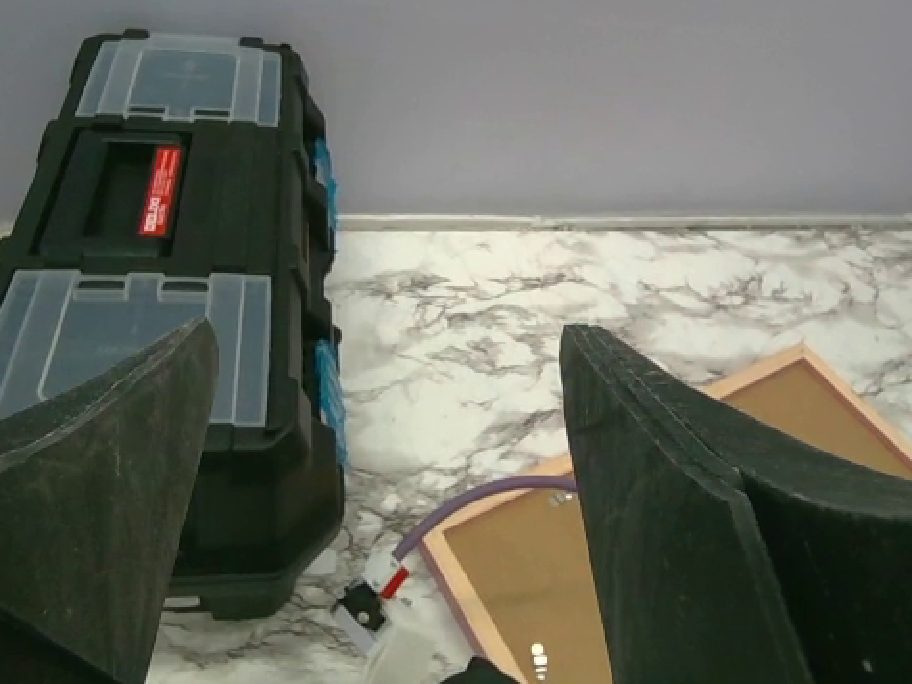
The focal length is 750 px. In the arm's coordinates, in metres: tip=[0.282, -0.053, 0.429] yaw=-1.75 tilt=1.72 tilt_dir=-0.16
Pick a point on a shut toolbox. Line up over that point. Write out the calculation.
Shut toolbox: pixel (171, 281)
Spot straight below the gripper: below the image
Offset right in the image ≈ -0.110 m
Offset up in the image ≈ 0.208 m
Image right, in the arm's axes = (cos(yaw), sin(yaw)) = (cos(-1.75), sin(-1.75)) = (-0.178, -0.984)
Image up, in the arm's axes = (-sin(yaw), cos(yaw)) = (0.984, -0.178)
Move = offset right * image right + offset up * image up = -0.110 * (-0.178, -0.984) + 0.208 * (0.984, -0.178) = (0.224, 0.071) m
Goal = tip + move = (0.282, -0.053) + (0.224, 0.071) = (0.506, 0.018) m
Distance to move = sqrt(0.224^2 + 0.071^2) = 0.235 m
Lined up before moving (within 0.02 m)? 0.235 >= 0.02, so no
